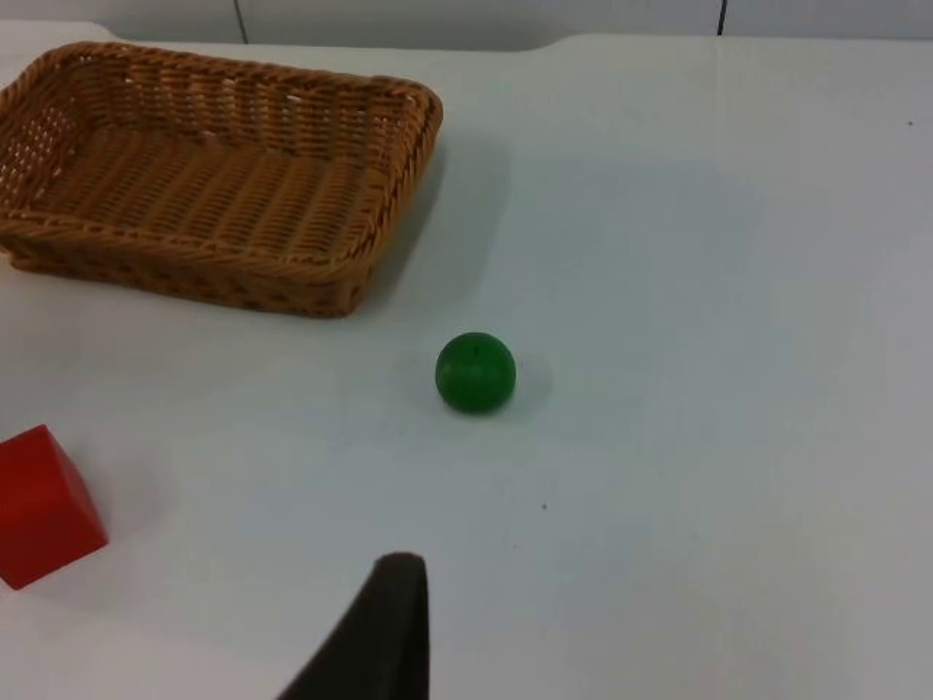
<question>Starting from the middle of the photo, should the arm slide left or right to touch the basket located at (190, 175)?</question>
<answer>Left</answer>
<question>To tow the basket located at (190, 175) further from the centre of the photo, which side of it should the rope be tied to, right or left?</question>
<answer>Left</answer>
<question>Suppose the picture is mirrored left-to-right. Is the green ball located at (474, 372) then to the left or right of the red cube located at (50, 524)?</question>
<answer>Left</answer>
<question>Sweeping a sheet leftward across the whole view, which ends up covered first: the red cube located at (50, 524) or the green ball located at (474, 372)?</question>
<answer>The green ball</answer>
